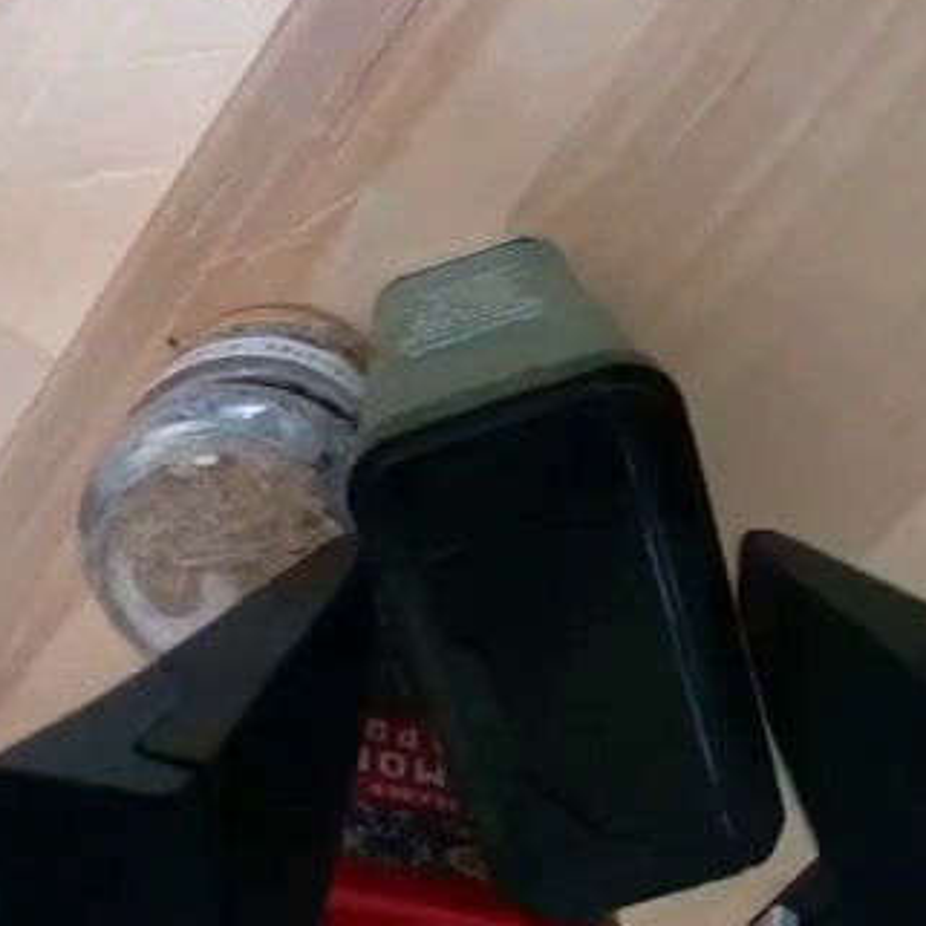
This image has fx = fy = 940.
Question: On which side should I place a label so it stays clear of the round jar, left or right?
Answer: Right

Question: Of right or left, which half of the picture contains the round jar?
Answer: Left

